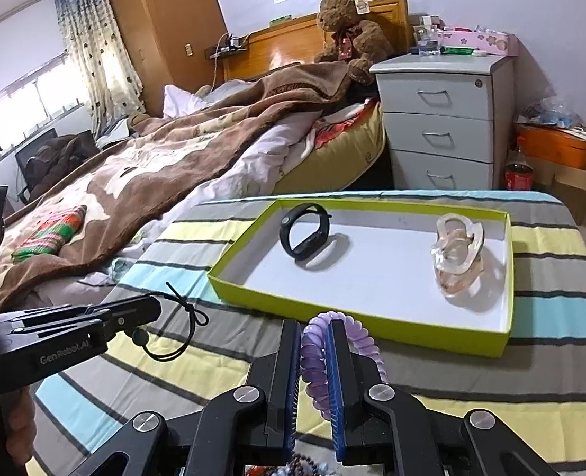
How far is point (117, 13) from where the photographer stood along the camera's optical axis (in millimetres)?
1950

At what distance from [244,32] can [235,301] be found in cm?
220.0

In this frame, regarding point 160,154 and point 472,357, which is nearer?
point 472,357

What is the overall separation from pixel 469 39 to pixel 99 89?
2.648 m

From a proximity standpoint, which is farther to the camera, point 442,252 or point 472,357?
point 442,252

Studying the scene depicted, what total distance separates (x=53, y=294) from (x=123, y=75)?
242.6 centimetres

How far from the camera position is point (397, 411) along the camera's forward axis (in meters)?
0.067

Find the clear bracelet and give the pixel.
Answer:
(463, 259)

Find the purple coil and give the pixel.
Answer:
[320, 365]

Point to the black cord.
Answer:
(185, 322)

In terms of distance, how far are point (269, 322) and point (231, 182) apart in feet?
1.685

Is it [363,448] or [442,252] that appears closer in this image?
[363,448]

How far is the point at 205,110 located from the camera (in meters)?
1.481

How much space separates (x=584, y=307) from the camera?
0.190 meters

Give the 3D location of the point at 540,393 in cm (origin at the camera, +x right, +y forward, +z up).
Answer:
(17.0, 15.8, -10.7)

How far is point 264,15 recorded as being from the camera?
5.627 feet

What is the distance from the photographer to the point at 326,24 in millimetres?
1070

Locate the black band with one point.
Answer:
(307,232)

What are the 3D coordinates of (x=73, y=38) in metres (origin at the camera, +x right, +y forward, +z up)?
(-1.822, 1.845, 1.644)

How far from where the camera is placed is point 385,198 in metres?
0.407

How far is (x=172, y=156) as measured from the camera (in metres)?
1.123
